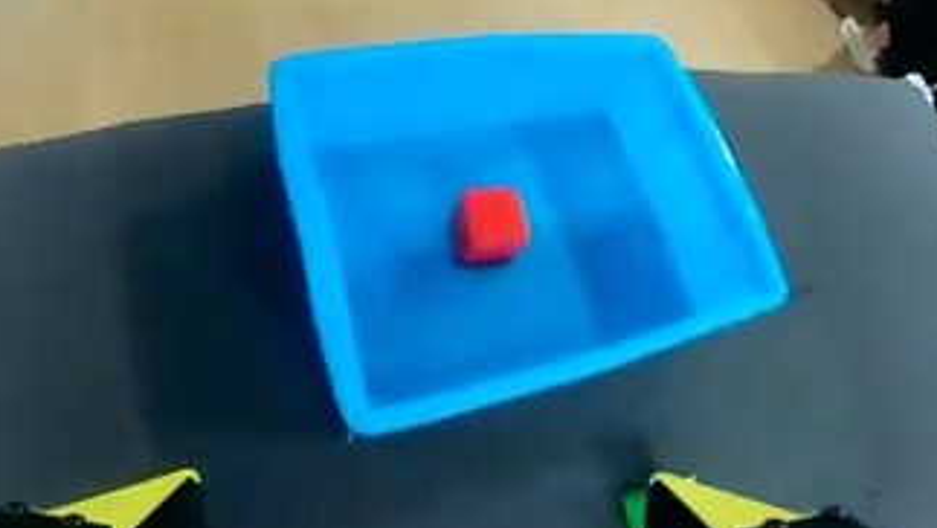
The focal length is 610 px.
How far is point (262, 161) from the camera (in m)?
0.320
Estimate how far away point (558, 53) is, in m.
0.302
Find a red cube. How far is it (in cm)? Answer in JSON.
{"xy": [488, 219], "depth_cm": 29.2}
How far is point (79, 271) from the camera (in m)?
0.276
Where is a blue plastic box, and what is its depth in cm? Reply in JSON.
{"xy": [648, 259], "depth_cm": 34.0}
